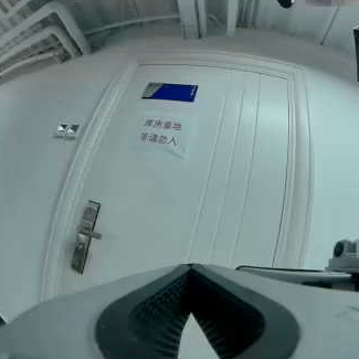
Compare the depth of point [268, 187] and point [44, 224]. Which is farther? Point [44, 224].
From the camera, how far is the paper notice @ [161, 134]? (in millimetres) 760 mm.
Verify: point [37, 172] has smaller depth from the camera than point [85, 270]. No.
